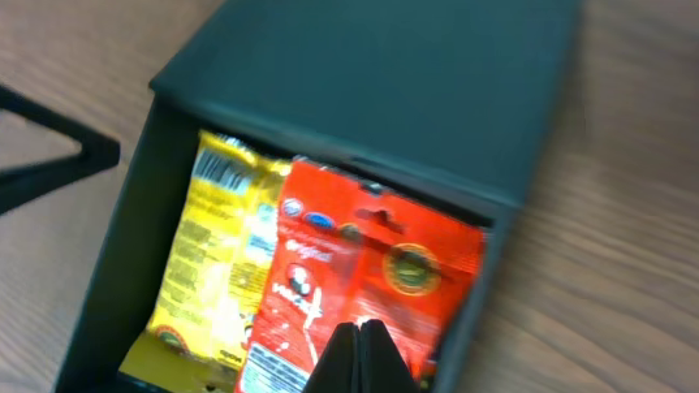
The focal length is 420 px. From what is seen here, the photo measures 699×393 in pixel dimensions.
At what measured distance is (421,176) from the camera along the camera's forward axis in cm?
18.9

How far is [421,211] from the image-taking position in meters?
0.227

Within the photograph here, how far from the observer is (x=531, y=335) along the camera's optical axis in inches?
9.54

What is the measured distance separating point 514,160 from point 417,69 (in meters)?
0.073

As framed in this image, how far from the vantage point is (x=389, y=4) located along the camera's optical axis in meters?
0.252

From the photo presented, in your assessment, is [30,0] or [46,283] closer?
[46,283]

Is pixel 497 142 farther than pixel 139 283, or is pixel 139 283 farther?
pixel 139 283

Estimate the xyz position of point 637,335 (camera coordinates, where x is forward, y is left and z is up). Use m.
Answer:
(0.228, -0.158, -0.076)

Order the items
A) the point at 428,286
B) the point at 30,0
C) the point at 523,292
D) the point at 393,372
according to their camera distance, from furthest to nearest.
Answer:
1. the point at 30,0
2. the point at 523,292
3. the point at 428,286
4. the point at 393,372

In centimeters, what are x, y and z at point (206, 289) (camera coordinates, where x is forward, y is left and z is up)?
(25.0, 8.5, -5.5)

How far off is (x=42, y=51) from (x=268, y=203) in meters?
0.280

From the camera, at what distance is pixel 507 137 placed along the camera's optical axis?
19.5 centimetres

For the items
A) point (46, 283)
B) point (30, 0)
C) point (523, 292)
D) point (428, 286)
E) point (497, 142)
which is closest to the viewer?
point (497, 142)

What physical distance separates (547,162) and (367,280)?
0.425 feet

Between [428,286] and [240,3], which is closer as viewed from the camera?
[428,286]

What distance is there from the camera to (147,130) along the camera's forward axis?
0.757ft

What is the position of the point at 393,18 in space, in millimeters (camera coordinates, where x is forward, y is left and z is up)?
(246, -26, 104)

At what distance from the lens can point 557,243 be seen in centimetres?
24.4

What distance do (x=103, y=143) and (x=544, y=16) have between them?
25.5 cm

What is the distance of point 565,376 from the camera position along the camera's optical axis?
0.772 feet

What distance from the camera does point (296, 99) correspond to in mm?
216

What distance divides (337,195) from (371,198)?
0.018 m

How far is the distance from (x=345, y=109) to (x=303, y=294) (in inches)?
3.90
